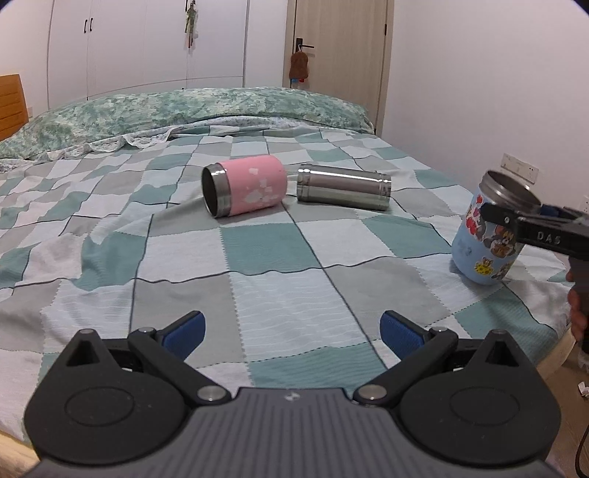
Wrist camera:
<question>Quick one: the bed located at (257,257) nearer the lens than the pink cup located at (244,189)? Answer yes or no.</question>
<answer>Yes</answer>
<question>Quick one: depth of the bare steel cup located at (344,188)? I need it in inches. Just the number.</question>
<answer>16.9</answer>
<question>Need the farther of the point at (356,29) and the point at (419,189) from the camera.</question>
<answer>point at (356,29)</answer>
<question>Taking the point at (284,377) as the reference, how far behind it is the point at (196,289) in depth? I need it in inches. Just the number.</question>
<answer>2.9</answer>
